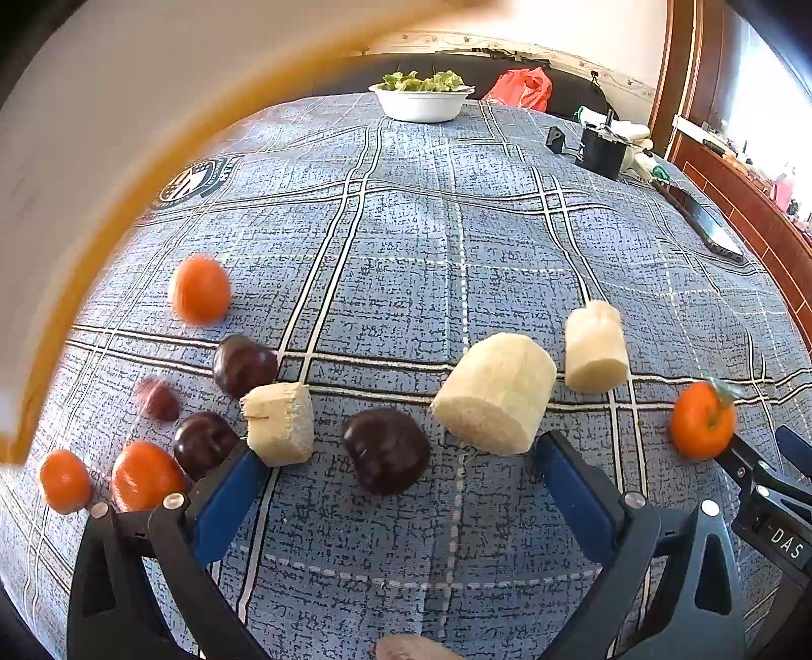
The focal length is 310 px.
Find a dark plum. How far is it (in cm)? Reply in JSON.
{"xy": [386, 451], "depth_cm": 9.4}
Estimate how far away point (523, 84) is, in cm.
67.1
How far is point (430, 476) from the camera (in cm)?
10.5
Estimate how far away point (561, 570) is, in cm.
7.9
